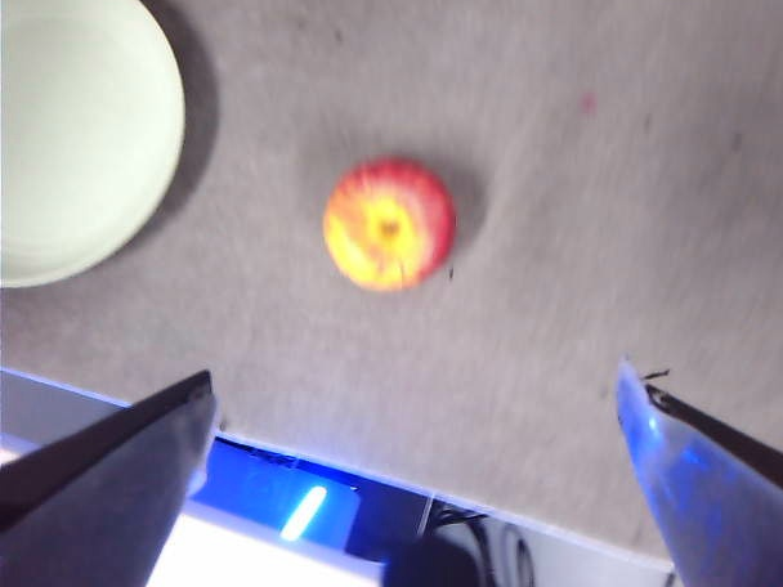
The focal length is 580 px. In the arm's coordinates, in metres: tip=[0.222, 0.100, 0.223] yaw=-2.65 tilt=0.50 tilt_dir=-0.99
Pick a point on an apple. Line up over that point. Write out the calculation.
Apple: at (388, 225)
Going straight down, the gripper lands at: (435, 365)
Offset right in the image ≈ -0.024 m
Offset up in the image ≈ 0.071 m
Image right, in the arm's axes = (cos(yaw), sin(yaw)) = (cos(-2.65), sin(-2.65)) = (-0.882, -0.472)
Image up, in the arm's axes = (-sin(yaw), cos(yaw)) = (0.472, -0.882)
Move = offset right · image right + offset up · image up = -0.024 · (-0.882, -0.472) + 0.071 · (0.472, -0.882) = (0.055, -0.051) m
New position = tip + move = (0.222, 0.100) + (0.055, -0.051) = (0.277, 0.049) m
Length of the move = √(0.055² + (-0.051)²) = 0.075 m
Lined up before moving (within 0.02 m)? 0.075 ≥ 0.02, so no
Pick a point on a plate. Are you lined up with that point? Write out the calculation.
Plate: at (77, 124)
Going straight down, the gripper lands at: (435, 365)
Offset right in the image ≈ -0.224 m
Offset up in the image ≈ 0.145 m
Image right, in the arm's axes = (cos(yaw), sin(yaw)) = (cos(-2.65), sin(-2.65)) = (-0.882, -0.472)
Image up, in the arm's axes = (-sin(yaw), cos(yaw)) = (0.472, -0.882)
Move = offset right · image right + offset up · image up = -0.224 · (-0.882, -0.472) + 0.145 · (0.472, -0.882) = (0.266, -0.022) m
New position = tip + move = (0.222, 0.100) + (0.266, -0.022) = (0.488, 0.078) m
Length of the move = √(0.266² + (-0.022)²) = 0.267 m
Lined up (within 0.02 m)? 0.267 ≥ 0.02, so no
